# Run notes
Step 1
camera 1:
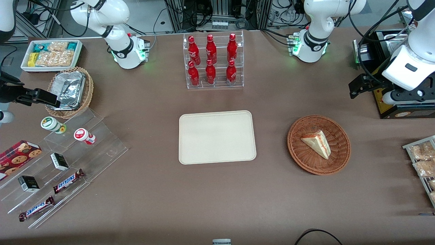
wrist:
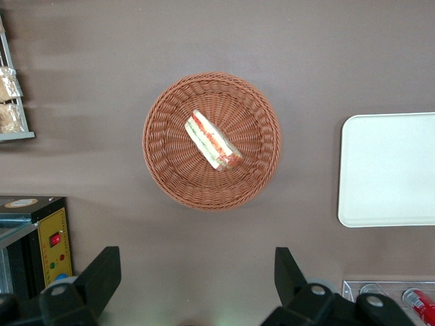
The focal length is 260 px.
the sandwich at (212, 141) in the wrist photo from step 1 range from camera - 20 in
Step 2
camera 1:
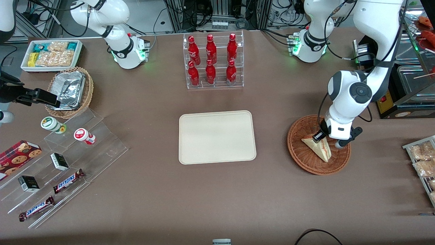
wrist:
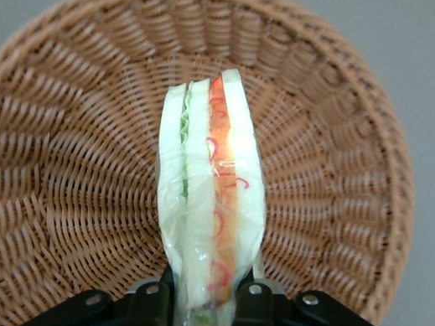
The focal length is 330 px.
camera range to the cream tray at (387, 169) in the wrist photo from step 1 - 24 in
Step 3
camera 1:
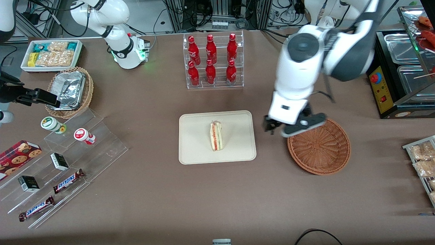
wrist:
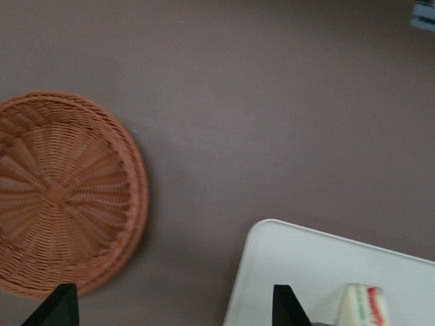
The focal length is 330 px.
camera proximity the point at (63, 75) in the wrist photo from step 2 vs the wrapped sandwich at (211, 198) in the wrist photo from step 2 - the wrapped sandwich at (211, 198) in the wrist photo from step 2
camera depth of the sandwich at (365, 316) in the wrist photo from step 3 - 18 in
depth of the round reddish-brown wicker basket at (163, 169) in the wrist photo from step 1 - 23 in
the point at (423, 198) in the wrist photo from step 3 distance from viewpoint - 20 in
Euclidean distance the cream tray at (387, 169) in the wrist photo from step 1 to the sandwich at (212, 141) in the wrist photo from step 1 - 17 in
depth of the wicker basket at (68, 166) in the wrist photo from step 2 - 10 in
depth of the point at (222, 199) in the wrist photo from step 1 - 23 in
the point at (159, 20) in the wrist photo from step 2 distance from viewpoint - 8 in
